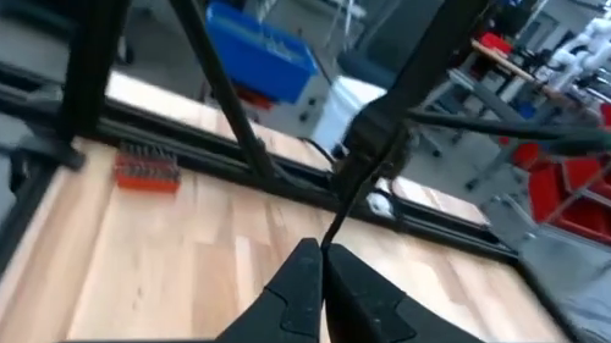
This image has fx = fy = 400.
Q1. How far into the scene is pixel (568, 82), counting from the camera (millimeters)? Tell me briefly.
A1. Relative to the camera, pixel (568, 82) sits at a depth of 3060 mm.

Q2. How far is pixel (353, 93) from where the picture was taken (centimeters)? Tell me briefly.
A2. Pixel (353, 93) is at a depth of 173.0 cm.

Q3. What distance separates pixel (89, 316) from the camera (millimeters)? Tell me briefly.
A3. From the lens, pixel (89, 316) is about 278 mm away.

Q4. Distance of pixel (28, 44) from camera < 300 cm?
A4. Yep

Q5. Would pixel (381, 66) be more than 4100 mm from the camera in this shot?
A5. Nope

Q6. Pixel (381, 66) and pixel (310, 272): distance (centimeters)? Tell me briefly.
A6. The vector from pixel (381, 66) to pixel (310, 272) has a length of 299.4 cm.

